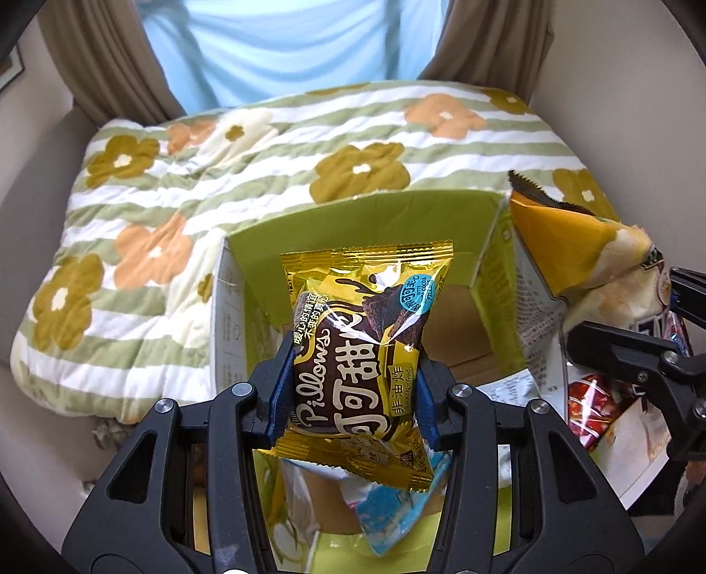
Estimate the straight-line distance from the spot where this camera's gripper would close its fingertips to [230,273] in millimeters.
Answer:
126

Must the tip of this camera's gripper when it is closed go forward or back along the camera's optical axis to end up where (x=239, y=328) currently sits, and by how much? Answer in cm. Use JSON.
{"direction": "forward", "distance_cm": 6.7}

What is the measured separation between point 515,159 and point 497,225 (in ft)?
2.235

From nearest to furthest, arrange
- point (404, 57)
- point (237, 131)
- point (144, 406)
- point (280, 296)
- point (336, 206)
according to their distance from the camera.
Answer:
point (336, 206) → point (280, 296) → point (144, 406) → point (237, 131) → point (404, 57)

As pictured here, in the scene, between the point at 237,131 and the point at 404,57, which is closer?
the point at 237,131

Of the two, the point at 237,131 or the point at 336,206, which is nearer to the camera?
the point at 336,206

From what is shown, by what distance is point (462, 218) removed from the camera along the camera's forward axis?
0.802 ft

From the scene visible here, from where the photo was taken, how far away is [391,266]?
10.8cm

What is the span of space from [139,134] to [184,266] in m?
0.733

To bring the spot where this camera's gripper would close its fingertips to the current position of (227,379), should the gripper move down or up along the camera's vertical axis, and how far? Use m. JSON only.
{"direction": "down", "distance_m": 0.040}

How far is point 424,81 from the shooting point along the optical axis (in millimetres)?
926

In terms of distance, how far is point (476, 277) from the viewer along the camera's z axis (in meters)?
0.294

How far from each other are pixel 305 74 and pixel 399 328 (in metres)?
1.341

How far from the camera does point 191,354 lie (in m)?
0.471

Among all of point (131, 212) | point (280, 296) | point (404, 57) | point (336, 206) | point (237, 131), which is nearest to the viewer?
point (336, 206)

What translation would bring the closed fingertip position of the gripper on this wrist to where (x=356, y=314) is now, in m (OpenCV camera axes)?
(0.002, -0.019, -0.031)

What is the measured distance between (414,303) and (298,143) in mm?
827

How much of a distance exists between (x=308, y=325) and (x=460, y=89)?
1.240 m

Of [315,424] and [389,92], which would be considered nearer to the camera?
[315,424]

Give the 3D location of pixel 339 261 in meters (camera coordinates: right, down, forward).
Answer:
(-0.006, -0.004, 0.112)

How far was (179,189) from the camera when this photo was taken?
71.0cm

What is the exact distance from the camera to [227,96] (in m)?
1.068

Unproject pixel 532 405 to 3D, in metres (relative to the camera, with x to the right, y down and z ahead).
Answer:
(0.056, 0.042, 0.063)

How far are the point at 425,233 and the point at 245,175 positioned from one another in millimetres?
660

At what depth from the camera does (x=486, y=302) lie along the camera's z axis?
282mm

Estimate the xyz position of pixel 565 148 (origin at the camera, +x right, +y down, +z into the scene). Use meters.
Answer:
(0.823, -0.475, 0.728)

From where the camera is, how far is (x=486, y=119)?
813 millimetres
